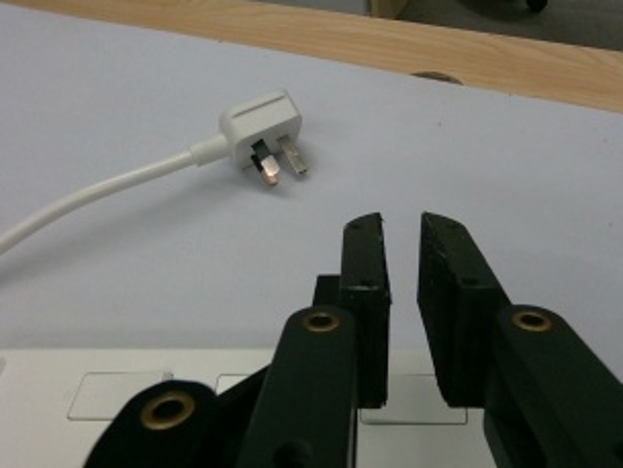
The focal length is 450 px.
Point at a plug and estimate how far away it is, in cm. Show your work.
Position in the image: (260, 125)
Endpoints: (251, 100), (279, 170)
Apparent size = sqrt((279 - 251)^2 + (170 - 100)^2) = 75 px
True size ≈ 3.4 cm
Depth = focal length * true size / apparent size = 450 * 3.4 / 75 = 20.4 cm
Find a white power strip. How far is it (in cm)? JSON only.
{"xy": [25, 403], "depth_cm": 13.5}
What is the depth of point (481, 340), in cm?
7.6
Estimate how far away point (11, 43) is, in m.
0.339
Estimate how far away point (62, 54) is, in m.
0.324
